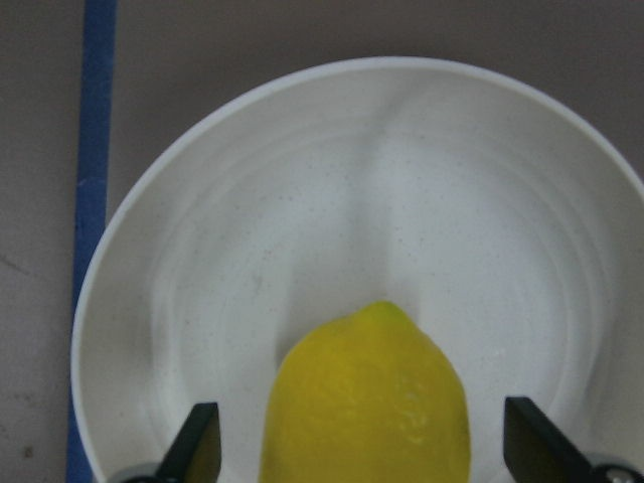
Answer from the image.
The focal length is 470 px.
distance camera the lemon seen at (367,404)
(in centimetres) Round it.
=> Approx. 12 centimetres.
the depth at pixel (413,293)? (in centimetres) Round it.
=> Approx. 17 centimetres.
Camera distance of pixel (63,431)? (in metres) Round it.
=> Approx. 0.18 metres.
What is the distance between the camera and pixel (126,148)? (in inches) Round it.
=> Approx. 6 inches.
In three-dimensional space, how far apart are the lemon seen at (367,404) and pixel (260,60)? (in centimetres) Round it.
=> Approx. 11 centimetres.
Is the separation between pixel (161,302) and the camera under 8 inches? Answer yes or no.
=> Yes.
